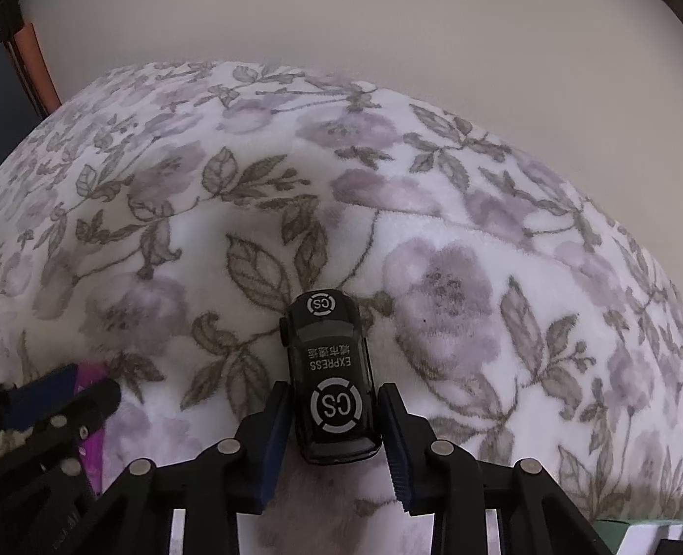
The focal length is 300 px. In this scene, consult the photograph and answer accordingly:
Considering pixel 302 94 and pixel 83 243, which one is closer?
pixel 83 243

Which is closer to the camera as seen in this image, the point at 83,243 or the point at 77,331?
the point at 77,331

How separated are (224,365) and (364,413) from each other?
68mm

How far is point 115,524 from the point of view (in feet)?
0.126

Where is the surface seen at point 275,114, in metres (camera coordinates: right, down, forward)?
(-0.053, -0.138, 0.223)

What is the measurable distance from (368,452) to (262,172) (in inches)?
6.76

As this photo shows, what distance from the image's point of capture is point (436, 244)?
0.156m

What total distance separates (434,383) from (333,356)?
53 millimetres

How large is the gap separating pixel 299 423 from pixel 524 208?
0.197 metres

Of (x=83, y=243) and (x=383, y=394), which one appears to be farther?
(x=83, y=243)

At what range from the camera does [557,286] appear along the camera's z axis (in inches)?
5.93

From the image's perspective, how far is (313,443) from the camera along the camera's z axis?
0.303ft

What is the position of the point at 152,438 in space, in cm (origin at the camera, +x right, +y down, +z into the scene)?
(-8.8, 7.2, 10.5)

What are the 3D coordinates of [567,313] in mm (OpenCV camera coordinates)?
(136, 17, 144)

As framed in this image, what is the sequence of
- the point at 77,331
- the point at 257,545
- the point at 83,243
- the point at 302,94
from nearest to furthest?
the point at 257,545, the point at 77,331, the point at 83,243, the point at 302,94

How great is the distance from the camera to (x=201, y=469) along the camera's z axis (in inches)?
2.39

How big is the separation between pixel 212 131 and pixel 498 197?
8.82 inches

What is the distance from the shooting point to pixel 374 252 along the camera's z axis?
15.7 centimetres

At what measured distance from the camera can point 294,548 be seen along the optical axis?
3.42 inches

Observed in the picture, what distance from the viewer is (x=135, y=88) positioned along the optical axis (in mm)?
286

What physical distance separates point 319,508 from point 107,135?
37.3 cm

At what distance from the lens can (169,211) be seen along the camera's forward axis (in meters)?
0.168

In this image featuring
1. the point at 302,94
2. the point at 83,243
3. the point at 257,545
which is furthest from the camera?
the point at 302,94
